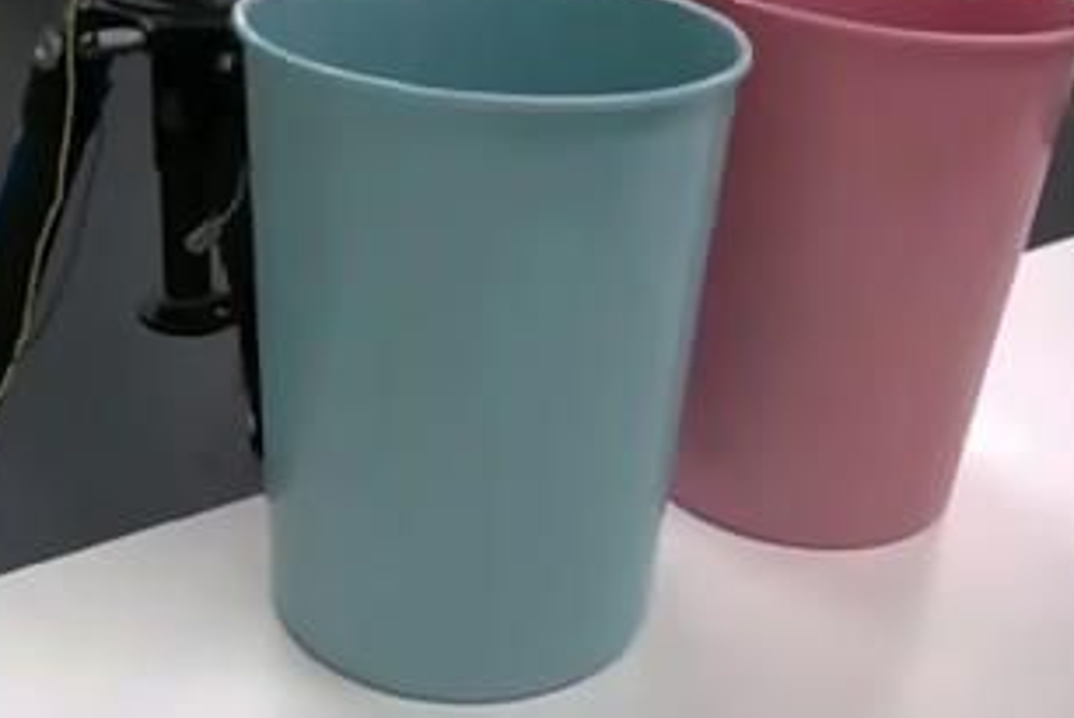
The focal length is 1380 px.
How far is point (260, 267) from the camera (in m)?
0.448
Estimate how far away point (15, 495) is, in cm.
206.2
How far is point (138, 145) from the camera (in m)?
3.461
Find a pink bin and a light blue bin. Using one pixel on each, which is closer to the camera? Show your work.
Pink bin: pixel (883, 176), depth ≈ 49.9 cm
Light blue bin: pixel (481, 253), depth ≈ 39.4 cm
Comparison: 39.4 < 49.9
Closer to the camera: light blue bin
